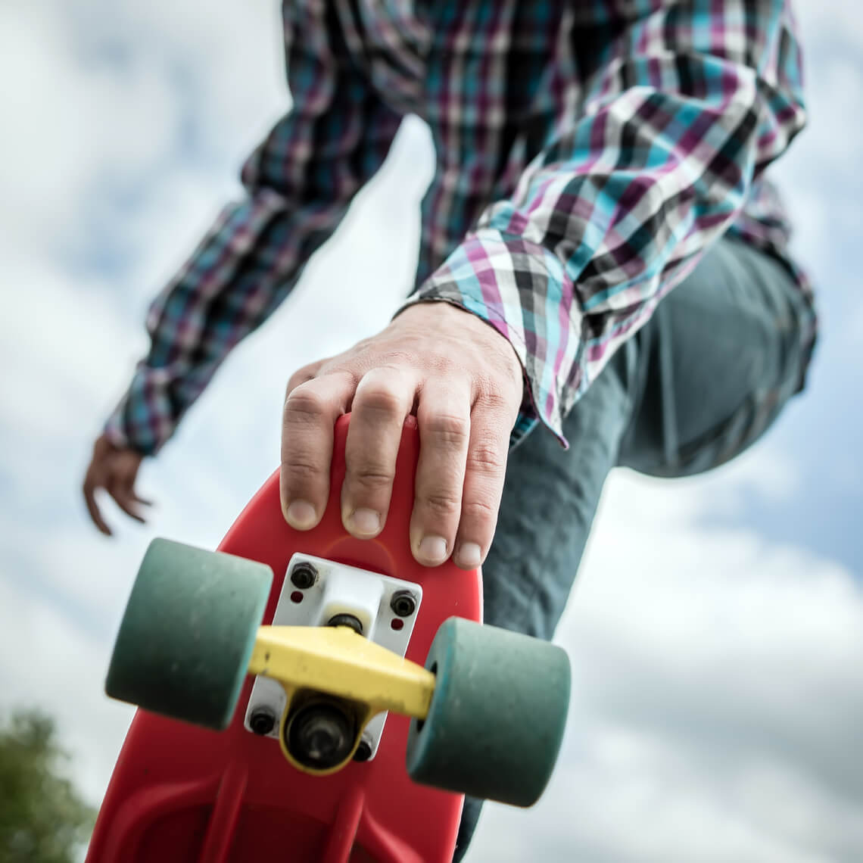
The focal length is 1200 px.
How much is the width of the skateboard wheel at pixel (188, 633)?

~45 mm

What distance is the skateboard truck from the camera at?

~420 mm

